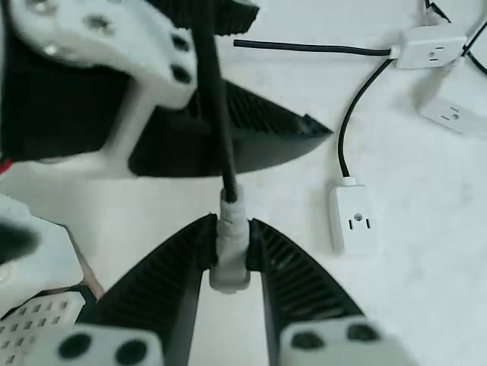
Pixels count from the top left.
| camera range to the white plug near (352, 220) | 0.240 m |
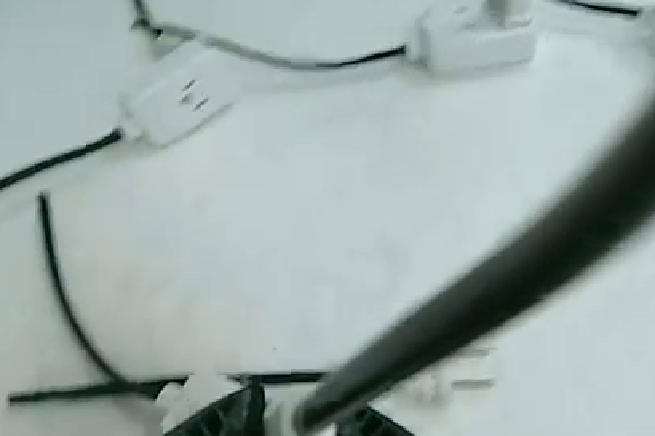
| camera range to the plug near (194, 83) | 0.312 m |
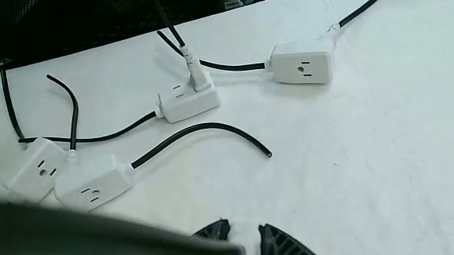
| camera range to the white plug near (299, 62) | 0.263 m |
